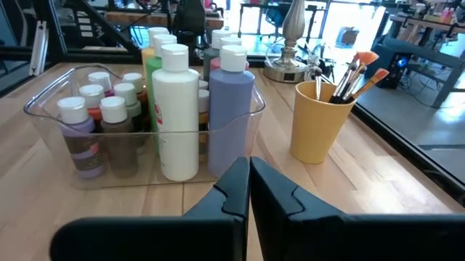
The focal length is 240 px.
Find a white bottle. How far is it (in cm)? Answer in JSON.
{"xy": [175, 79], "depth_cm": 22.9}
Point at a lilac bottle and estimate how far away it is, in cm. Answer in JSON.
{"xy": [231, 80], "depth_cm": 24.2}
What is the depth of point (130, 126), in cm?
27.8
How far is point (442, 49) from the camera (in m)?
2.978
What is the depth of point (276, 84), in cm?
63.2
